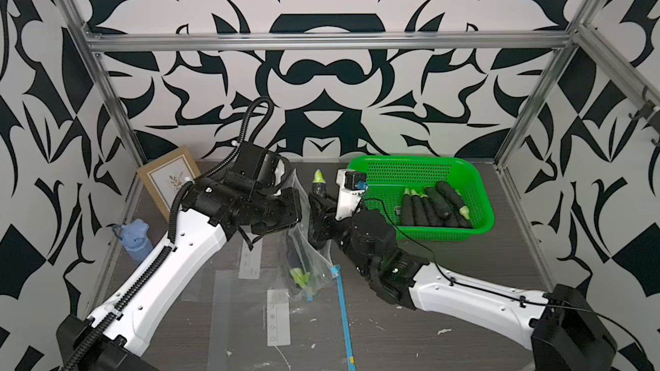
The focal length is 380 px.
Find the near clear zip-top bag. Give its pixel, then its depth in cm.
(296, 333), 88.6 cm
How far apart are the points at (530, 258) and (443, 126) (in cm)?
45.1
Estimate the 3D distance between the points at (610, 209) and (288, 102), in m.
0.831
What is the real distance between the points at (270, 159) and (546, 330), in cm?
42.3
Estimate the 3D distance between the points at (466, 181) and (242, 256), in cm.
67.1
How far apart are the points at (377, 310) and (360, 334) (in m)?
0.075
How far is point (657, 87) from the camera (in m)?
0.731
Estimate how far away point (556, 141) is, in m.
1.023
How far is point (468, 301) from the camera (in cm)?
52.5
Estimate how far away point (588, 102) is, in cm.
89.9
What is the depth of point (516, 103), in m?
1.105
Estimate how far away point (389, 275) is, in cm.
61.9
